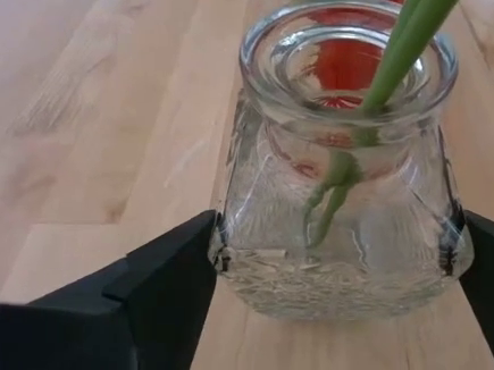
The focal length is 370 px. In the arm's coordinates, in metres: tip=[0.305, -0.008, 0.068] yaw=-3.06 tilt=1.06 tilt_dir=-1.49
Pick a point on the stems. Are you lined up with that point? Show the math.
Stems: pixel (391, 57)
Where the gripper would land if lowered vertically: (336, 233)
Gap right in the picture ≈ 0.009 m
Gap up in the picture ≈ 0.007 m
Picture right, in the arm's axes = (cos(yaw), sin(yaw)) = (cos(-3.06), sin(-3.06)) = (-0.997, -0.082)
Picture up, in the arm's axes = (-sin(yaw), cos(yaw)) = (0.082, -0.997)
Move = gap right × picture right + gap up × picture up = 0.009 × (-0.997, -0.082) + 0.007 × (0.082, -0.997) = (-0.008, -0.008) m
Target = tip + move = (0.305, -0.008) + (-0.008, -0.008) = (0.297, -0.016) m
Length of the move = √((-0.008)² + (-0.008)²) = 0.011 m
Lined up (within 0.02 m)? 0.011 < 0.02, so yes
